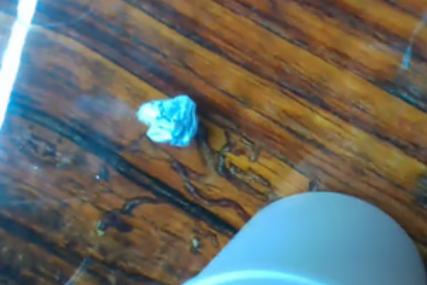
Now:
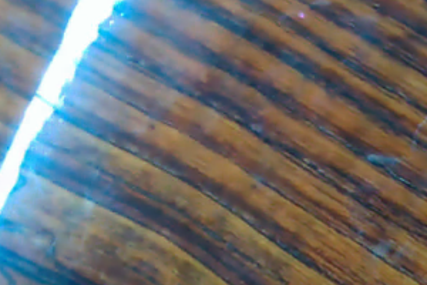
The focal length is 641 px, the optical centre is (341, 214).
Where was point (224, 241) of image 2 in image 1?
[128, 35]
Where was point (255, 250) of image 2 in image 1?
[158, 40]
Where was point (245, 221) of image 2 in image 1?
[145, 12]
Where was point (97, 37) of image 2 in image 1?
out of view
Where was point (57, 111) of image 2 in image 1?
out of view
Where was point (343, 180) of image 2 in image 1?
out of view
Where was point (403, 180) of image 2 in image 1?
out of view
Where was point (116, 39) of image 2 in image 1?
out of view
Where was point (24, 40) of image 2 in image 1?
out of view
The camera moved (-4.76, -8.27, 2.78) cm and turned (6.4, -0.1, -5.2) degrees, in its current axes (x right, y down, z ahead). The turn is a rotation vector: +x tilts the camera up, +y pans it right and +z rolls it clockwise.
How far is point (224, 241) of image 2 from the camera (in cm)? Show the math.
Same point in image 1: (128, 35)
Lens distortion: small
Corrected for the turn = (128, 35) rotated by (-6.4, 0.1, 5.2) degrees = (148, 92)
Parallax in y = 92 − 241 = -149 px
Pixels from centre = 92 − 214 = -122 px
Depth = (focal length × move down − pixels from centre × move ahead) / parallax = (641 × (-8.27) − (-122) × 2.78) / (-149) = (-5301.07 − (-339.16)) / (-149) = -4961.91 / (-149) = 33.3 cm
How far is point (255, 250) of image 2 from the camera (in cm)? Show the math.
Same point in image 1: (158, 40)
Lens distortion: small
Corrected for the turn = (158, 40) rotated by (-6.4, 0.1, 5.2) degrees = (177, 100)
Parallax in y = 100 − 250 = -150 px
Pixels from centre = 100 − 214 = -114 px
Depth = (focal length × move down − pixels from centre × move ahead) / parallax = (641 × (-8.27) − (-114) × 2.78) / (-150) = (-5301.07 − (-316.92)) / (-150) = -4984.15 / (-150) = 33.2 cm
